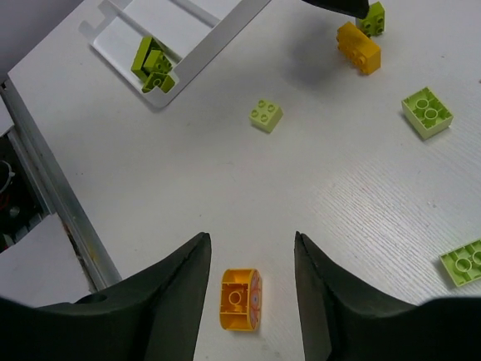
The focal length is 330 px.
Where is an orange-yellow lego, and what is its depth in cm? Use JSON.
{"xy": [355, 45], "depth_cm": 39.6}
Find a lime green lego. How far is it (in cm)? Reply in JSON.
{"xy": [427, 114], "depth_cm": 35.7}
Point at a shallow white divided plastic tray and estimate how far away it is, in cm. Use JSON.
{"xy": [196, 28], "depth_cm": 53.6}
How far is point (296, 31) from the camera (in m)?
0.472
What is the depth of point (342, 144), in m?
0.393
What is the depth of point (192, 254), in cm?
11.3
